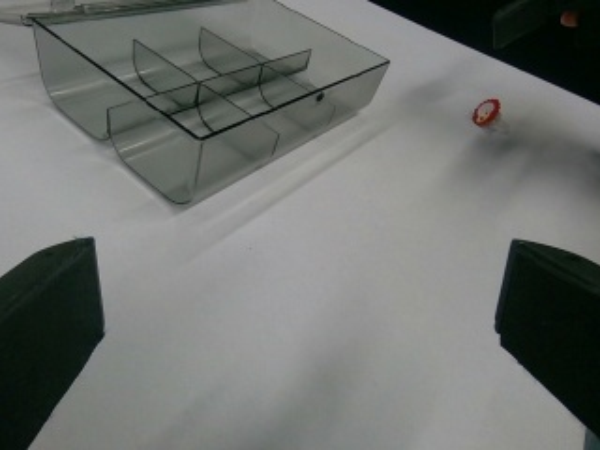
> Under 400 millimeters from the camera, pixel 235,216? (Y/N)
Y.
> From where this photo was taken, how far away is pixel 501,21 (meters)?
Around 0.303 meters.
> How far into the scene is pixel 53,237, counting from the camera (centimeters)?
Looks like 16.2 centimeters.
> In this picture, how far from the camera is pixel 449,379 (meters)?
Looks like 0.174 meters.
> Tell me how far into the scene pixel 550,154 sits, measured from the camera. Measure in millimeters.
That's 363 millimeters.
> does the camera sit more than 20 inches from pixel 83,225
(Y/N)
N.
